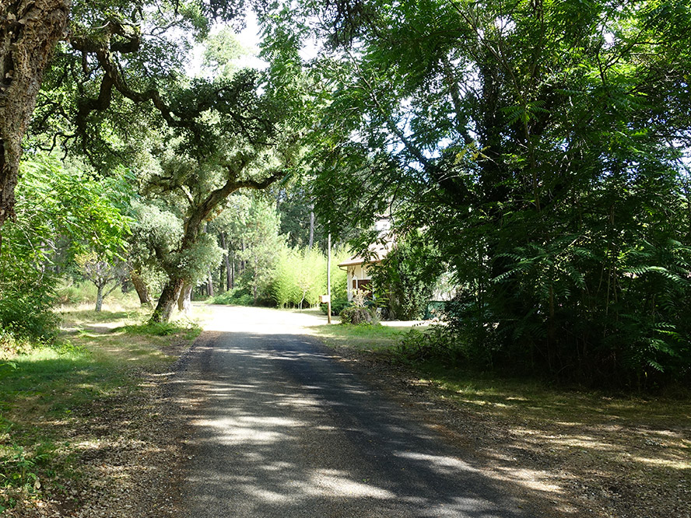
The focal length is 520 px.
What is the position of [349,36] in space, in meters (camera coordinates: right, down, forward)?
(0.04, -3.88, 9.12)

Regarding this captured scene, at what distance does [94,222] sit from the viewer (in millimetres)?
8676

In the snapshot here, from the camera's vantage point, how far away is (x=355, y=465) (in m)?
4.92

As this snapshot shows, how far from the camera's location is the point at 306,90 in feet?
40.4

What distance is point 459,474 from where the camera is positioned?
483cm

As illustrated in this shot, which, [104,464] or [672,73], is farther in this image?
[672,73]

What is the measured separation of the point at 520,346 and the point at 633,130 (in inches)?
164

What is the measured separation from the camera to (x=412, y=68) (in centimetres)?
990

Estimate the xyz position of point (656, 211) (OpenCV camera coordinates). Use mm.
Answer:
(4534, -709, 8065)

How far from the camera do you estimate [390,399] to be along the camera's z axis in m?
8.08

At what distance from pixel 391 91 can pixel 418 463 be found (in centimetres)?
769

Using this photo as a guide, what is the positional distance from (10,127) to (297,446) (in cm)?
393

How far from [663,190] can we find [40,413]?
9137 millimetres

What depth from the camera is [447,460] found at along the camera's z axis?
17.1 ft

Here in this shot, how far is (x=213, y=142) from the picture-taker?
36.8 ft

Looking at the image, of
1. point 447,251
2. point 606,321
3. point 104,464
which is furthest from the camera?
point 447,251

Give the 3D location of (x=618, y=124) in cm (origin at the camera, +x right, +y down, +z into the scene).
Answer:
(396, -197, 798)

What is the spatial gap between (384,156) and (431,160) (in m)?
0.94

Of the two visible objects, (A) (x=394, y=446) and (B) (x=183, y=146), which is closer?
(A) (x=394, y=446)

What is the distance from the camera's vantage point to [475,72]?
35.6 feet

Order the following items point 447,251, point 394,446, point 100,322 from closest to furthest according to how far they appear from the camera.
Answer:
point 394,446, point 447,251, point 100,322

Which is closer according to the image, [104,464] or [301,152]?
[104,464]

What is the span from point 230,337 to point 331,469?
44.2ft
